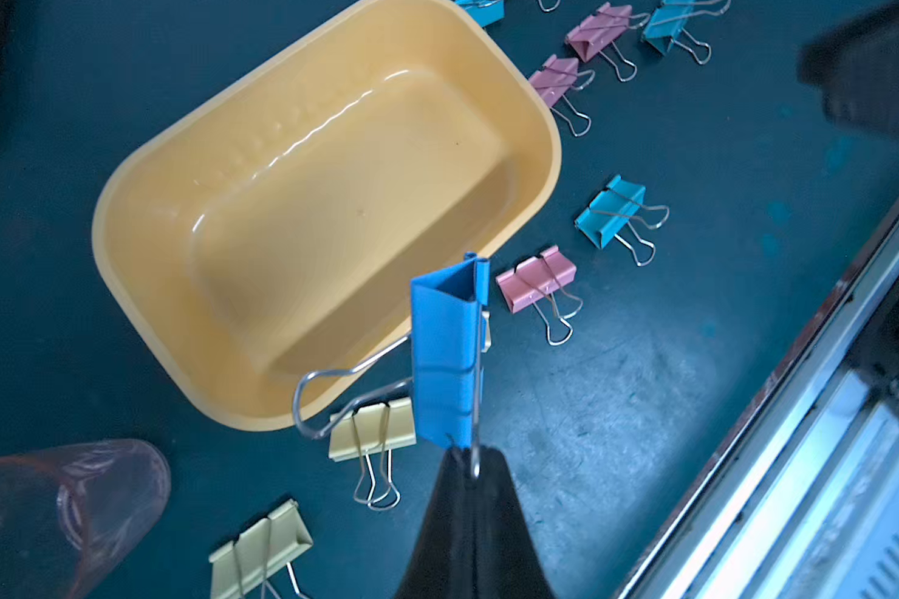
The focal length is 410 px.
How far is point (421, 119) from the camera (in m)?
0.31
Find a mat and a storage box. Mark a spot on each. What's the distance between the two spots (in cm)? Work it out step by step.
Mat: pixel (625, 425), depth: about 28.7 cm
Storage box: pixel (151, 242), depth: about 23.8 cm
Offset in the image plane: about 31.8 cm
Depth offset = 28.7 - 23.8 = 4.9 cm
Distance = sqrt(offset in the image plane^2 + depth offset^2) = sqrt(31.8^2 + 4.9^2) = 32.2 cm
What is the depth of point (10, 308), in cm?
25.9
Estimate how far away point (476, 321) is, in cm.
8.0
